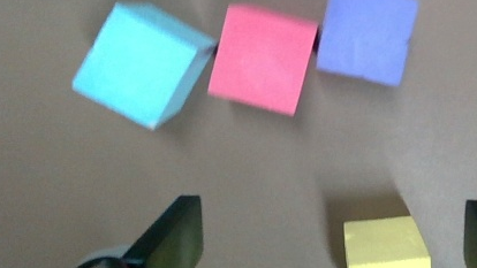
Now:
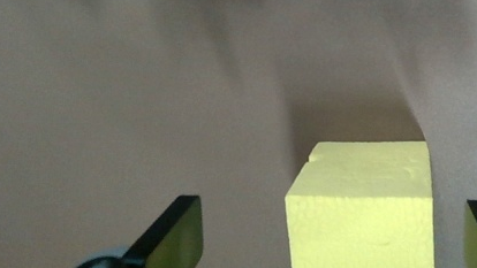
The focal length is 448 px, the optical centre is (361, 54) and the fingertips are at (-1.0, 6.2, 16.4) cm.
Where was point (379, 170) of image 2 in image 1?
[393, 241]
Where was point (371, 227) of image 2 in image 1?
out of view
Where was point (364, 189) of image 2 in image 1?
[390, 255]
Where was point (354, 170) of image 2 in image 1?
[379, 242]
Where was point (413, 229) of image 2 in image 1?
out of view
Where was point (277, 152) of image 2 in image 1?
[315, 229]
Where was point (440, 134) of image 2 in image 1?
[419, 210]
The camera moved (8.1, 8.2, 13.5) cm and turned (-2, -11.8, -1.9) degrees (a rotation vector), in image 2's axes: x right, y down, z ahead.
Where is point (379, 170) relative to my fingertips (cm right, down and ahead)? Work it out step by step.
Same point in image 1: (393, 241)
Lens distortion: small
With the camera's turn undone = (393, 241) rotated by (2, 11.8, 1.9) degrees = (481, 232)
Disparity in x = 481 - 379 = 102 px
Pixels from centre = 481 - 361 = 120 px
Depth = (focal length * move right - pixels from centre * move ahead) / disparity = (448 * 8.1 - 120 * 13.5) / 102 = (3628.8 - 1620) / 102 = 2008.8 / 102 = 19.7 cm
Right of the camera = (x - centre x) * depth / focal length = (379 - 361) * 19.7 / 448 = 0.8 cm
Down from the camera = (y - centre y) * depth / focal length = (170 - 54) * 19.7 / 448 = 5.1 cm
Offset = (right, down, depth) - fingertips = (0.8, 5.1, 19.7) - (-1.0, 6.2, 16.4) = (1.8, -1.1, 3.3) cm
Between the fingers? no
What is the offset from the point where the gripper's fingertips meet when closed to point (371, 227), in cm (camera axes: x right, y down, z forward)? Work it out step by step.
Same point in image 1: out of view, so can't triangulate
Depth by eye ≈ 17.1 cm
Right of the camera = (x - centre x) * depth / focal length = (371 - 361) * 17.1 / 448 = 0.4 cm
Down from the camera = (y - centre y) * depth / focal length = (227 - 54) * 17.1 / 448 = 6.6 cm
Offset = (right, down, depth) - fingertips = (0.4, 6.6, 17.1) - (-1.0, 6.2, 16.4) = (1.4, 0.4, 0.7) cm
Between the fingers? maybe
